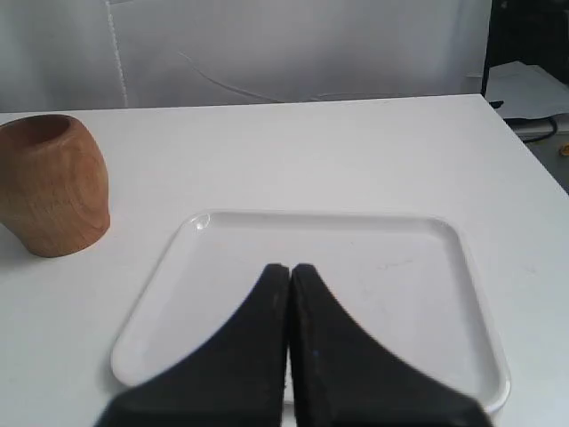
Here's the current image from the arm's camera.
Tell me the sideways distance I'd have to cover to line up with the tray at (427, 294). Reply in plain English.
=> The lateral move that lines the hand up with the tray at (427, 294) is 12 cm to the right.
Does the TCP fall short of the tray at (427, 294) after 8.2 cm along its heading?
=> Yes.
